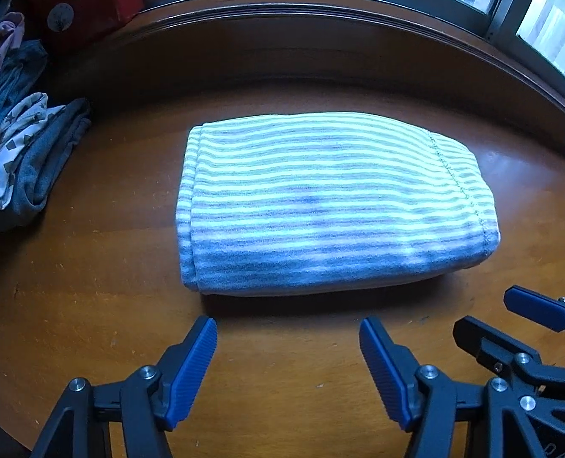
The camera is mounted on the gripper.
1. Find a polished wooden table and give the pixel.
(84,299)
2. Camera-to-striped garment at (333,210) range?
It's 0.135 m away.
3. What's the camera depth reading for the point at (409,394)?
I'd estimate 0.065 m.
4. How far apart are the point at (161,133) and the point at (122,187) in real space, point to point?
Best guess: 0.069 m.
